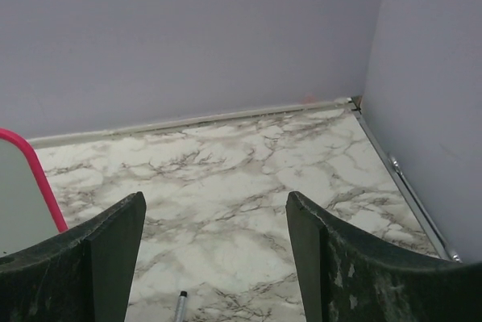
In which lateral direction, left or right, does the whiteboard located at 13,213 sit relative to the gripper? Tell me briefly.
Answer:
Looks like left.
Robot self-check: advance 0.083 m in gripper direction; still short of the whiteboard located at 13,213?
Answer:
No
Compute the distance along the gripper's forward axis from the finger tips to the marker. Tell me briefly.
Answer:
Approximately 0.038 m.
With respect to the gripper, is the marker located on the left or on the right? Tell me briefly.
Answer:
Confirmed: left.
